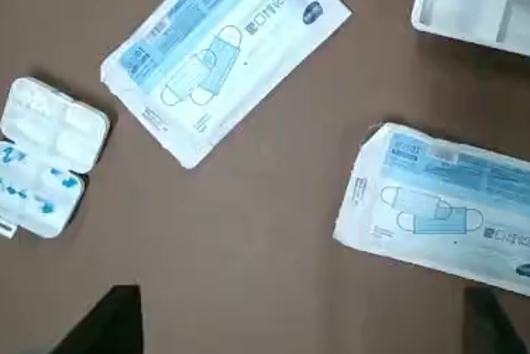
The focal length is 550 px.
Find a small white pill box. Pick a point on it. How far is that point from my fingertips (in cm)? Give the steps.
Where the fingertips would meet: pixel (306, 295), depth ≈ 15.6 cm
Small white pill box: pixel (27, 181), depth ≈ 60.2 cm
Ahead = object depth − fingertip depth = 60.2 − 15.6 = 44.6 cm
Right of the fingertips ≈ -33.3 cm
Down from the fingertips ≈ 2.0 cm
Total distance = √(ahead² + right² + down²) = √(44.6² + (-33.3)² + 2.0²) = 55.7 cm
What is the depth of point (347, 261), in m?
0.614
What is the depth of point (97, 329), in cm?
11.6
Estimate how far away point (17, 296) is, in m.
0.630
